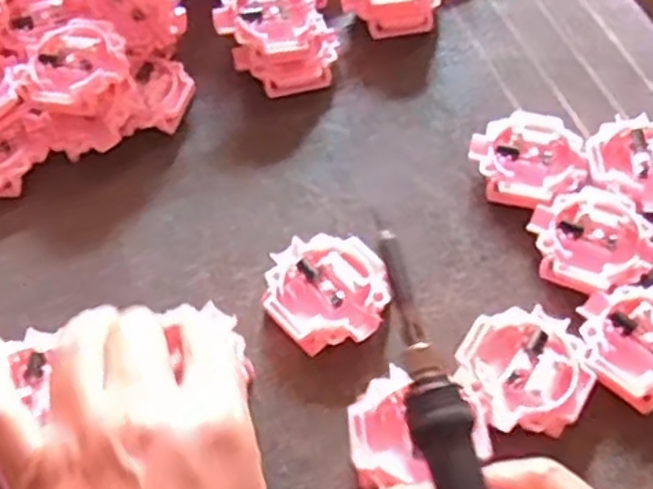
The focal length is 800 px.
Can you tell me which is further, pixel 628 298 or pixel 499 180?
pixel 499 180

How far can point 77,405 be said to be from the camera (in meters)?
0.263

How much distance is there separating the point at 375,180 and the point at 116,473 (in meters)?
0.205

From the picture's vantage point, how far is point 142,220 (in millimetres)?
394

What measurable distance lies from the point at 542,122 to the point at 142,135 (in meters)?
0.206

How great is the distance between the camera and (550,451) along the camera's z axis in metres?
0.316

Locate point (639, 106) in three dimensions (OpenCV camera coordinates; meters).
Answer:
(0.167, -0.074, 0.422)

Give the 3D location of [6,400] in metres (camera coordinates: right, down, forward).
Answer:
(-0.107, 0.052, 0.270)

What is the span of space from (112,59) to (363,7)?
5.45 inches

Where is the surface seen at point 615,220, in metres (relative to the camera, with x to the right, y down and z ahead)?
(0.132, -0.011, 0.362)

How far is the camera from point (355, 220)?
0.382 meters

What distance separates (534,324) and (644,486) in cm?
7.6

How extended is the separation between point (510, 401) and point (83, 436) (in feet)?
0.541

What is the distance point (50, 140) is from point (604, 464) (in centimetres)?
29.9

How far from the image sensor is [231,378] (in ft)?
0.902

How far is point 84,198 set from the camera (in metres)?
0.405

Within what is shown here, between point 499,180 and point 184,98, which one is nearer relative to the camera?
point 499,180

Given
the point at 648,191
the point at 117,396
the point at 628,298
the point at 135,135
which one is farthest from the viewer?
the point at 135,135

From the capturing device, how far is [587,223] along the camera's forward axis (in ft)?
1.192

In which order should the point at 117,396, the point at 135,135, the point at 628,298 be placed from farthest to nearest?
the point at 135,135
the point at 628,298
the point at 117,396

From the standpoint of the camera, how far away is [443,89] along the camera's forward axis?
434mm

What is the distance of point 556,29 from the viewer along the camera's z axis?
0.457 meters

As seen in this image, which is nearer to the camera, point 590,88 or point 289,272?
point 289,272
